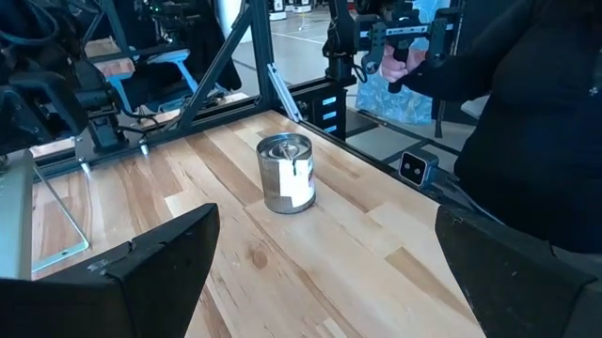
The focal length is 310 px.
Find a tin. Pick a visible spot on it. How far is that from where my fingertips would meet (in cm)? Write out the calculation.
Where the fingertips would meet: at (331, 224), depth: about 11.0 cm
Tin: at (285, 158), depth: about 39.1 cm
Forward = object depth - fingertip depth = 39.1 - 11.0 = 28.1 cm
Right of the fingertips: about -3.3 cm
Down from the fingertips: about -3.6 cm
Distance = sqrt(forward^2 + right^2 + down^2) = sqrt(28.1^2 + (-3.3)^2 + (-3.6)^2) = 28.5 cm
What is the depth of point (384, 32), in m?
0.394
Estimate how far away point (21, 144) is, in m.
0.292
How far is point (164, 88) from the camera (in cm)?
166.2
